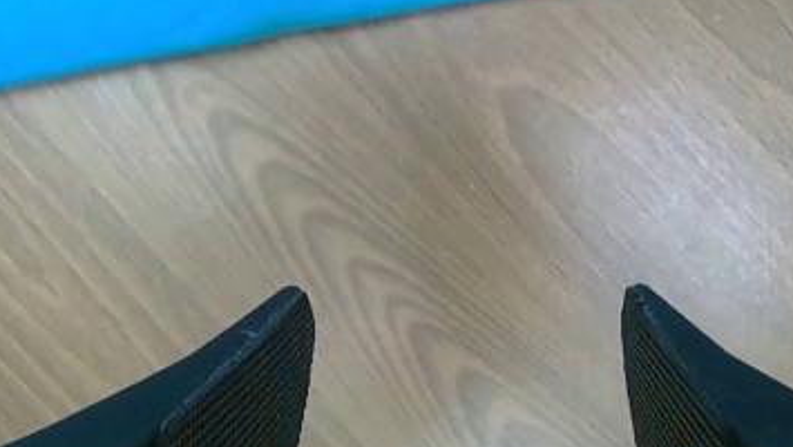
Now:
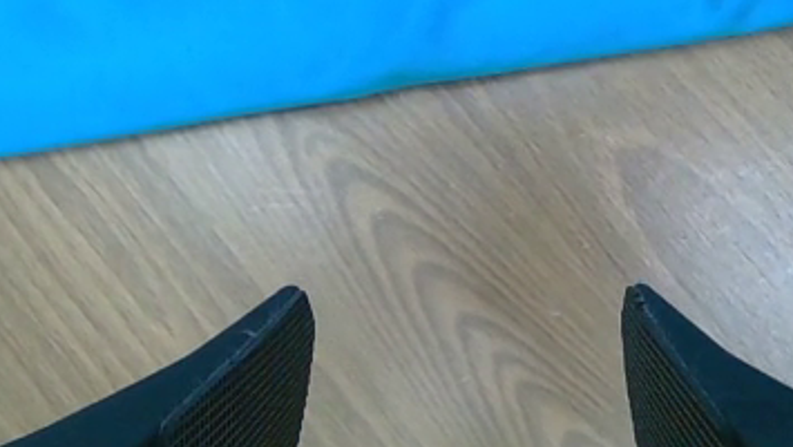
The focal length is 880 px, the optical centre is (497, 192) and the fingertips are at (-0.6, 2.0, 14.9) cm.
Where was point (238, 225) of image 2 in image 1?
[118, 180]
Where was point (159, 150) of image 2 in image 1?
[29, 105]
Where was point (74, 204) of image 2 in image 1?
out of view
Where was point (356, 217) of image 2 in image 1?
[241, 168]
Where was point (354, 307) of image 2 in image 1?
[243, 257]
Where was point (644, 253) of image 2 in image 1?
[530, 192]
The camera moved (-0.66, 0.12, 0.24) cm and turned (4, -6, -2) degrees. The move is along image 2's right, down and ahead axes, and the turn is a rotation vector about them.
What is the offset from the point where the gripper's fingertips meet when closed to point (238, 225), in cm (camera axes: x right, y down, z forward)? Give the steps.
Same point in image 1: (118, 180)
Lens distortion: small, but the point shifts too little to triangulate reliably
Estimated depth ≈ 27.3 cm
Right of the camera = (x − centre x) × depth ÷ focal length = (238 − 497) × 27.3 ÷ 880 = -8.0 cm
Down from the camera = (y − centre y) × depth ÷ focal length = (225 − 192) × 27.3 ÷ 880 = 1.0 cm
From the fingertips = (right, down, depth) − fingertips = (-8.0, 1.0, 27.3) − (-0.6, 2.0, 14.9) = (-7.4, -1.0, 12.4) cm
Between the fingers? no
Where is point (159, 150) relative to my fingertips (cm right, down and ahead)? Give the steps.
Same point in image 1: (29, 105)
Lens distortion: small, but the point shifts too little to triangulate reliably
Estimated depth ≈ 27.6 cm
Right of the camera = (x − centre x) × depth ÷ focal length = (159 − 497) × 27.6 ÷ 880 = -10.6 cm
Down from the camera = (y − centre y) × depth ÷ focal length = (150 − 192) × 27.6 ÷ 880 = -1.3 cm
From the fingertips = (right, down, depth) − fingertips = (-10.6, -1.3, 27.6) − (-0.6, 2.0, 14.9) = (-10.0, -3.3, 12.7) cm
Between the fingers? no
